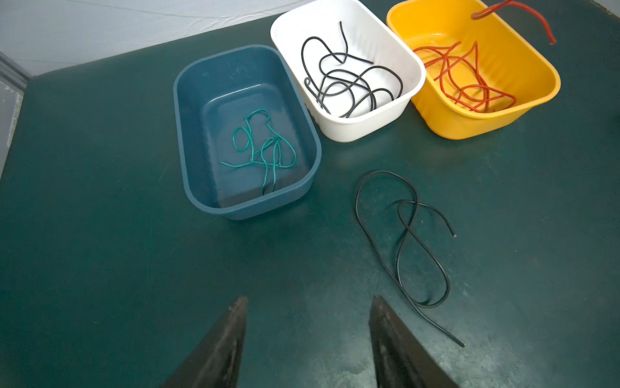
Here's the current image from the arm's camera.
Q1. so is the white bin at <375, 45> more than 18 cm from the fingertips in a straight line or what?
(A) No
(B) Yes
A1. (B) Yes

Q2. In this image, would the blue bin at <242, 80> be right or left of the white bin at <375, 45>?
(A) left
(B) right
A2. (A) left

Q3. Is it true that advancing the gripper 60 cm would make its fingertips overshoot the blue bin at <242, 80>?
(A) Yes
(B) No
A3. (A) Yes

